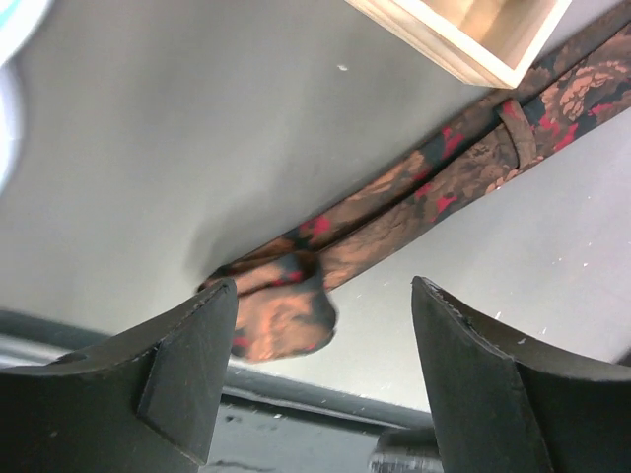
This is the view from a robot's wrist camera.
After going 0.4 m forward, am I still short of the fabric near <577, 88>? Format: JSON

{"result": false}

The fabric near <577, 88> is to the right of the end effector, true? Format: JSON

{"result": true}

